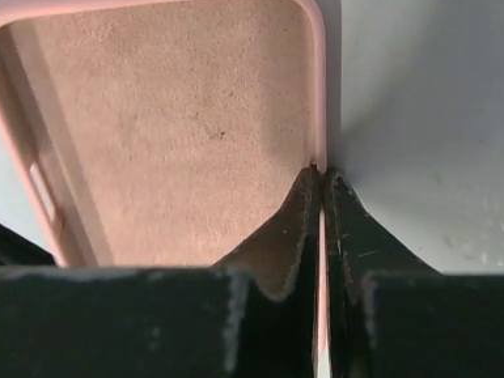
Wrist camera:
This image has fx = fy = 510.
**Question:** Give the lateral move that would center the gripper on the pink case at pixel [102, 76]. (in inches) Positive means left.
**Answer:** 2.2

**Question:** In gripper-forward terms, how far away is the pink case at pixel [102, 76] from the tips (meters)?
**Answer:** 0.011

